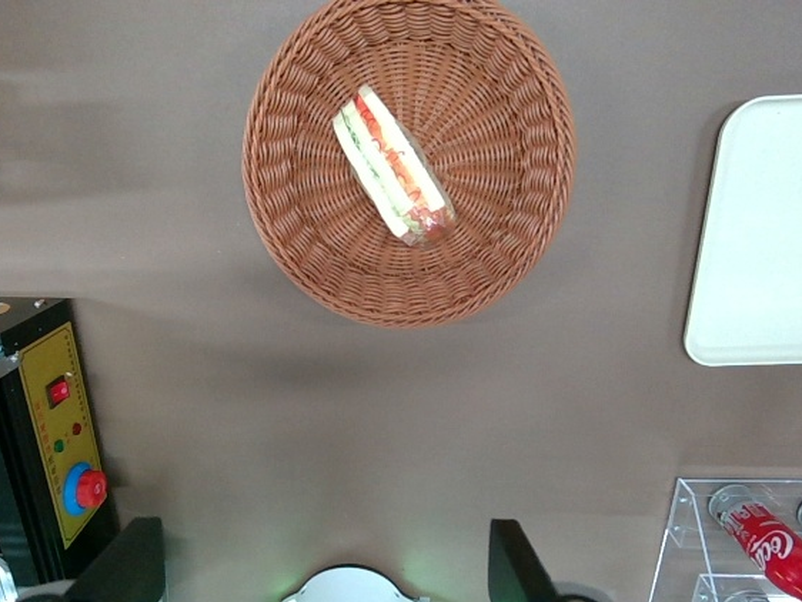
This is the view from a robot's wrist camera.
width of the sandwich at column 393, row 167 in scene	5.4 cm
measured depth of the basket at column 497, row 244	54.7 cm
